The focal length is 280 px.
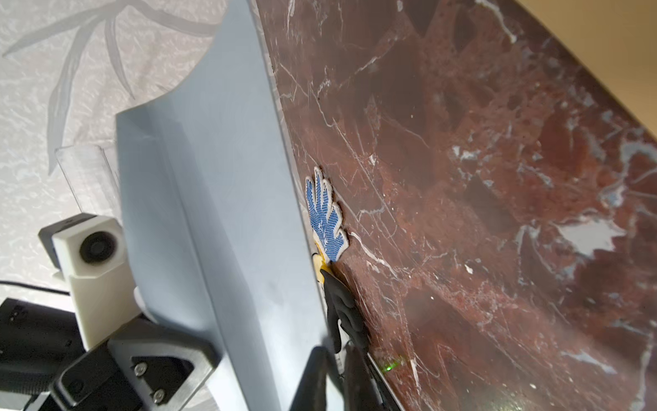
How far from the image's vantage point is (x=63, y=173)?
0.535 m

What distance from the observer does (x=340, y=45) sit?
255mm

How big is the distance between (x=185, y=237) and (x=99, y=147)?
538mm

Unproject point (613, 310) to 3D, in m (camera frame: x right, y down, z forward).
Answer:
(0.111, 0.038, 0.109)

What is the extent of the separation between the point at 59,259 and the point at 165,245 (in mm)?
82

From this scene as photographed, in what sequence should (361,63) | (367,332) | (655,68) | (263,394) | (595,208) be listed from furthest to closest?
1. (367,332)
2. (361,63)
3. (263,394)
4. (595,208)
5. (655,68)

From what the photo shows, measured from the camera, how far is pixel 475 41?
12.8 cm

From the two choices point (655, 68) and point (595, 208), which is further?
point (595, 208)

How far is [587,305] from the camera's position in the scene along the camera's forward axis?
11.8cm

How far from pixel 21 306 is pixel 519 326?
0.353m

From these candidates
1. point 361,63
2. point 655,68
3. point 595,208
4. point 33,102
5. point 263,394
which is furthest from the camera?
point 33,102

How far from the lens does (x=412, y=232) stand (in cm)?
23.5

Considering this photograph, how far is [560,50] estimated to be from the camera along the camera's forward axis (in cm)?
9.9

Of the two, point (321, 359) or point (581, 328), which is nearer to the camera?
point (321, 359)

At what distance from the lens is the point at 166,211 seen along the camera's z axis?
15.5 cm

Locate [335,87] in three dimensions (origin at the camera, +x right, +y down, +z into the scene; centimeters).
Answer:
(0.7, -11.7, 29.6)

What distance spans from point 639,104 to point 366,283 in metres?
0.345

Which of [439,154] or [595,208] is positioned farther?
[439,154]

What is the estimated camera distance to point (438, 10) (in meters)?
0.142

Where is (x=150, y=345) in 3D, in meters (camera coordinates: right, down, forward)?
(-0.109, 0.080, 0.177)

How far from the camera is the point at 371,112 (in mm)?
238

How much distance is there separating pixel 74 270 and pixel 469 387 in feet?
0.954

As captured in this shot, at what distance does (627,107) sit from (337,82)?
23.5cm
